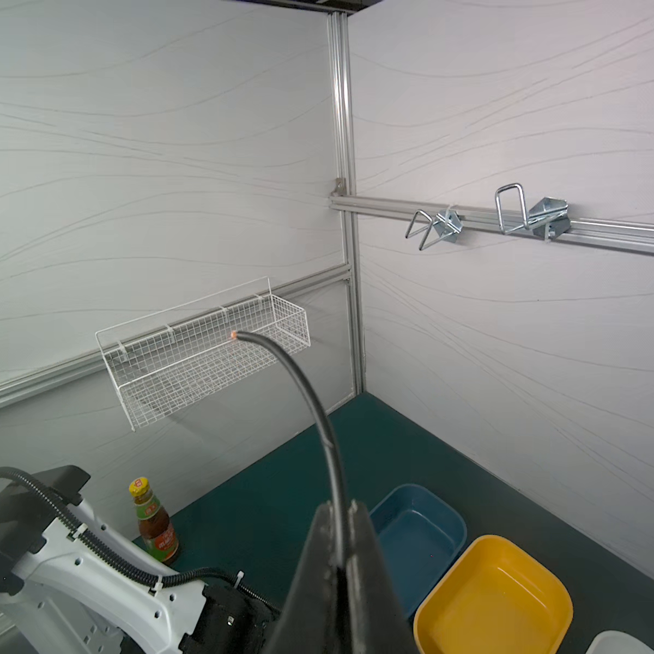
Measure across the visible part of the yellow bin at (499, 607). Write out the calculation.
Actual span ~ 22.0 cm
Opposite edges: (429, 594), (568, 594)
Span in pixels = 568 - 429 = 139 px
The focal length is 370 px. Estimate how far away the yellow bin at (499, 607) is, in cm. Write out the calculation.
Distance = focal length * actual span / span in pixels = 370 * 22.0 / 139 = 58.6 cm
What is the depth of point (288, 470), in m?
0.932
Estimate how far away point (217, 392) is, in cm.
87.7
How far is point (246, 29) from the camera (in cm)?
72.3
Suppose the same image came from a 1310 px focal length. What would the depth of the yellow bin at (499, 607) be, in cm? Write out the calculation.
Distance = focal length * actual span / span in pixels = 1310 * 22.0 / 139 = 207.3 cm
